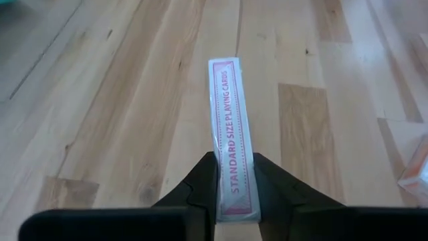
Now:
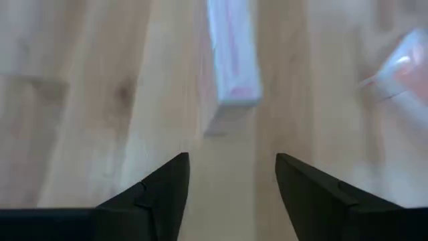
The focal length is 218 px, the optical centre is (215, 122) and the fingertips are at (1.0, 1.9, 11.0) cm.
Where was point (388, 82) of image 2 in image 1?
[427, 188]
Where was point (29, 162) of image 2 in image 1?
out of view
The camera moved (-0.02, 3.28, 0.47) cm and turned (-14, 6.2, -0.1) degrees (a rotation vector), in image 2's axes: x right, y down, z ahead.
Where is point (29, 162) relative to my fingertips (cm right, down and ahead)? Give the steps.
Match in image 1: out of view, so can't triangulate
Estimated depth ≈ 12.9 cm
Right of the camera ≈ -11.2 cm
Down from the camera ≈ 2.4 cm
From the fingertips = (right, down, depth) − fingertips = (-11.2, 2.4, 12.9) − (1.0, 1.9, 11.0) = (-12.2, 0.5, 1.9) cm
Between the fingers? no
